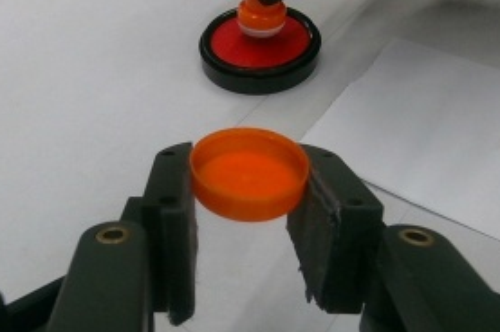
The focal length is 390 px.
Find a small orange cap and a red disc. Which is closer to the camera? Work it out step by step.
Small orange cap: pixel (250, 165), depth ≈ 10.9 cm
Red disc: pixel (246, 51), depth ≈ 21.5 cm
Compare the depths: 10.9 < 21.5
Closer: small orange cap
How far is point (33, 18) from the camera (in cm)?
27.6
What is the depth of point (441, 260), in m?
0.07
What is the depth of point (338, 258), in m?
0.09
